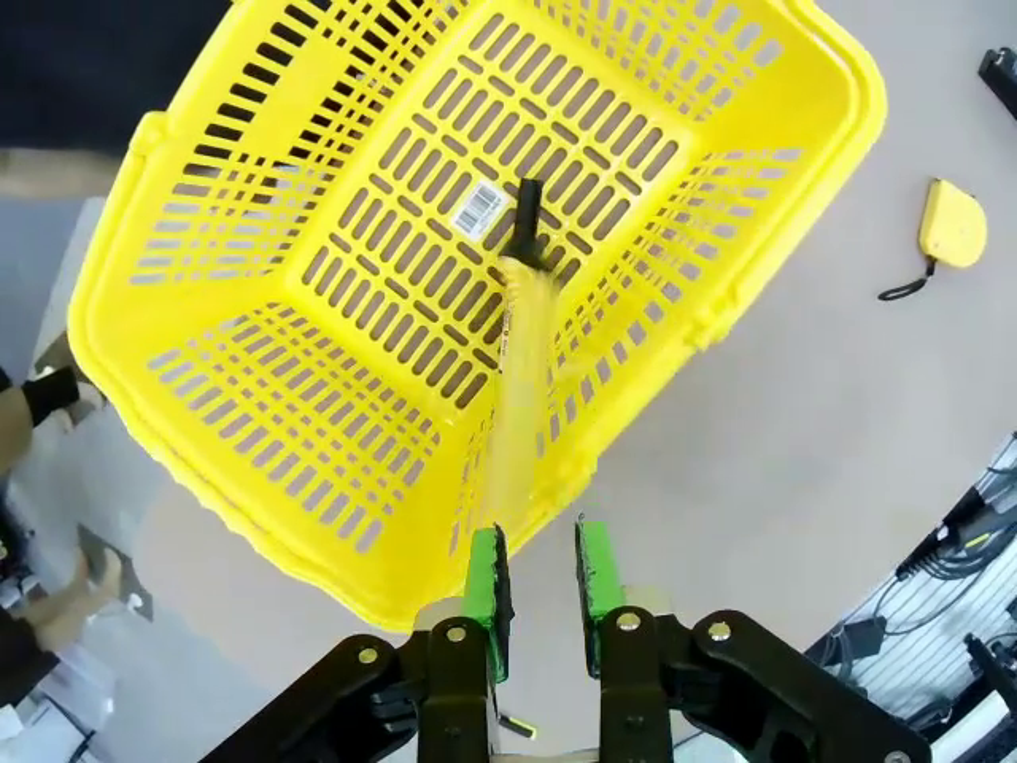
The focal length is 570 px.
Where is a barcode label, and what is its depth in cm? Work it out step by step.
Location: (479, 207)
Endpoints: (462, 233), (497, 188)
Apparent size = √((497 - 462)² + (233 - 188)²) = 57 px
Physical size ≈ 4.0 cm
Depth = focal length · physical size / apparent size = 570 · 4.0 / 57 = 40.0 cm
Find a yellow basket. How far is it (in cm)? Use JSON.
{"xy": [240, 207], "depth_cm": 30.8}
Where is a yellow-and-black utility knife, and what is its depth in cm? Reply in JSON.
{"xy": [522, 302], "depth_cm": 33.1}
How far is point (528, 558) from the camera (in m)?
0.468
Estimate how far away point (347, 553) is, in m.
0.286
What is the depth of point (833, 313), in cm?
38.0
